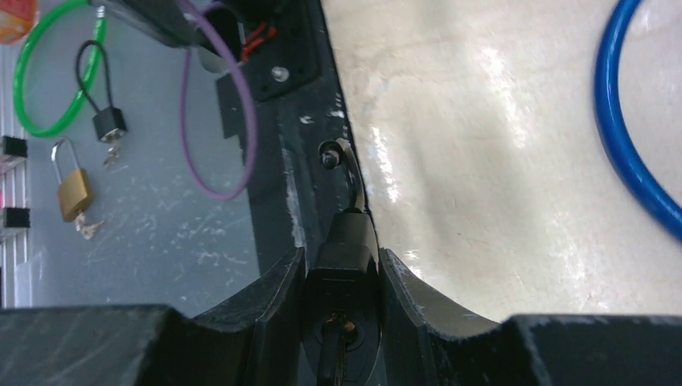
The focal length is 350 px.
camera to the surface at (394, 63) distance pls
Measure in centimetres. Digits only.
28
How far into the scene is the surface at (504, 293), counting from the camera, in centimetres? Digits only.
23
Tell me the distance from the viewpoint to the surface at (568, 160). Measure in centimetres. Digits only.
22
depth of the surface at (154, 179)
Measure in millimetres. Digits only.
383
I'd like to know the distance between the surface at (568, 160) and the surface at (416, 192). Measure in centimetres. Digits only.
10
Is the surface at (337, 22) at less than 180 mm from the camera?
no
